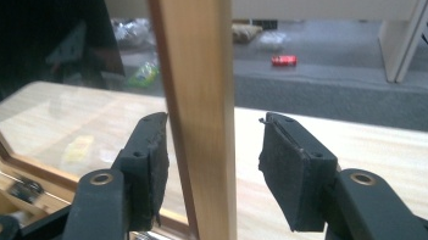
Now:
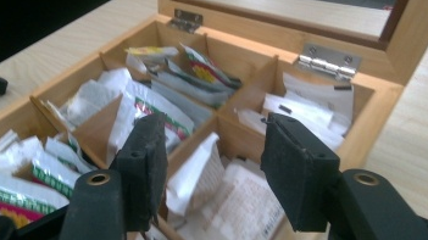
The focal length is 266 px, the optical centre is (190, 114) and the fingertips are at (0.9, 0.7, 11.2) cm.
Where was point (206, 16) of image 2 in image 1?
[44, 185]
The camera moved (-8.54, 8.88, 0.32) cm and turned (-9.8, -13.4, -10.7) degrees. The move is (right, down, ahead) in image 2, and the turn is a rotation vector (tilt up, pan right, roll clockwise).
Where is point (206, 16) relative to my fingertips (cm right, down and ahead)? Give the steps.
Same point in image 1: (44, 185)
Lens distortion: small
With the camera's turn undone = (44, 185) rotated by (9.8, 13.4, 10.7) degrees = (114, 114)
Parallax in y = 114 - 16 = 98 px
Pixels from centre = 114 - 114 = 0 px
Depth = (focal length × move down - pixels from centre × move ahead) / parallax = (266 × 8.88 - 0 × 0.32) / 98 = (2362.08 - 0) / 98 = 2362.08 / 98 = 24.1 cm
Right of the camera = (x - centre x) × depth / focal length = (206 - 190) × 24.1 / 266 = 1.4 cm
Down from the camera = (y - centre y) × depth / focal length = (16 - 114) × 24.1 / 266 = -8.9 cm
From the fingertips = (right, down, depth) - fingertips = (1.4, -8.9, 24.1) - (0.9, 0.7, 11.2) = (0.5, -9.6, 12.9) cm
If I closed now, would that point be between the fingertips? no
